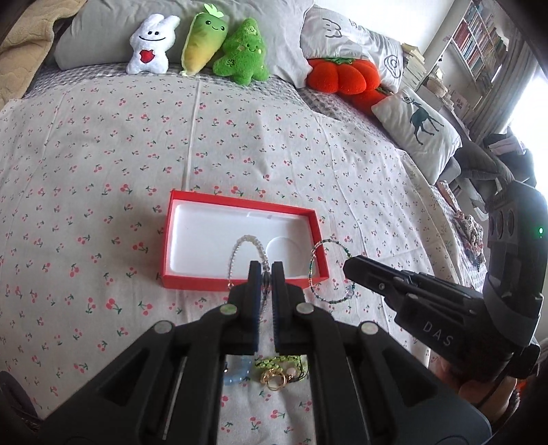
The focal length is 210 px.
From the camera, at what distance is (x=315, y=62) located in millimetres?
662

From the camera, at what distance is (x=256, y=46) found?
42.7 cm

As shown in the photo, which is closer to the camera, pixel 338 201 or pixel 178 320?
pixel 178 320

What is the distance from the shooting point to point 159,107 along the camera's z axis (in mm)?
302

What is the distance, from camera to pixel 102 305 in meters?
0.154

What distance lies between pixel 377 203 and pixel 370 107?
52.0cm

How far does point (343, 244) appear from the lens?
30.4 cm

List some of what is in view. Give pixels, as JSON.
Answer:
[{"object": "green cord bracelet", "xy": [281, 363]}, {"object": "open red box", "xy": [240, 279]}, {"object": "clear bead bracelet", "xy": [236, 250]}]

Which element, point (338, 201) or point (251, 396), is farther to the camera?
point (338, 201)

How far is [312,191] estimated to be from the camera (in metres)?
0.370

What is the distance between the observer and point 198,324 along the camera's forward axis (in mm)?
65

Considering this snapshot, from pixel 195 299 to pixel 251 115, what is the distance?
330 mm

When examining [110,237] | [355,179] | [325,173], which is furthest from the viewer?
[355,179]

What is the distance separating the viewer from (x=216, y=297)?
0.217m

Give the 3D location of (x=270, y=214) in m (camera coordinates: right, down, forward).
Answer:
(0.007, -0.002, 0.254)

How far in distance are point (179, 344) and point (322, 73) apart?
0.850 meters

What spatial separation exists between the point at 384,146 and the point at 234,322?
640 mm

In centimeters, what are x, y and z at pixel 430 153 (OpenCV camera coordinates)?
(63.9, -24.3, 60.4)
